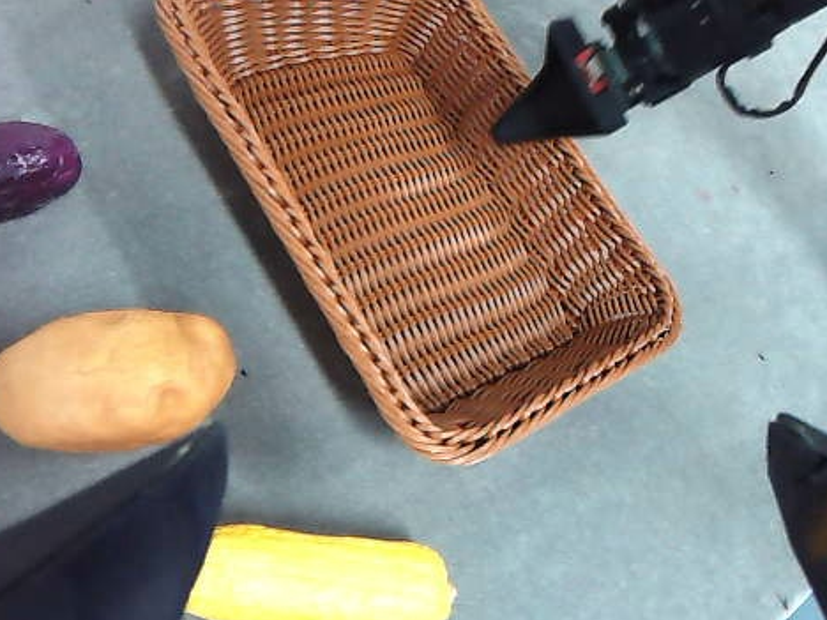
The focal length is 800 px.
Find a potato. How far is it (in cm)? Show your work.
Position in the image: (108, 378)
Edges: (104, 311), (115, 448)
Span in pixels = √((115 − 104)² + (448 − 311)²) = 137 px
Physical span ≈ 5.5 cm
Distance from the camera = focal length × physical span ÷ span in pixels = 800 × 5.5 ÷ 137 = 32.1 cm
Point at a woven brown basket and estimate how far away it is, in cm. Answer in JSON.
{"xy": [490, 290], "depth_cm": 47.6}
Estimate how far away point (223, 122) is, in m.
0.388
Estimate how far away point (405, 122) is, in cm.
51.2
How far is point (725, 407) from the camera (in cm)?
51.8
